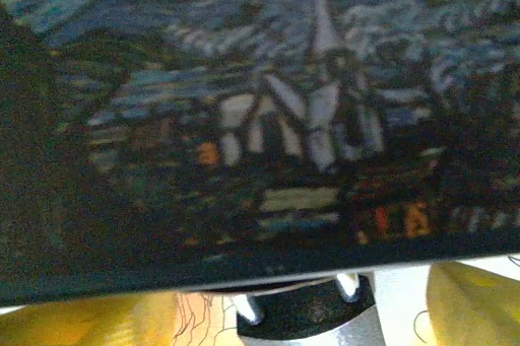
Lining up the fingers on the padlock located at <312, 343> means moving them 0.2 cm right and 0.5 cm down.
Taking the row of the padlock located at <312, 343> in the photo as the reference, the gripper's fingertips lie above it.
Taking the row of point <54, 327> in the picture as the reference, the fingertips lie above it.
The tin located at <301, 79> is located 6.3 cm from the end effector's fingertips.
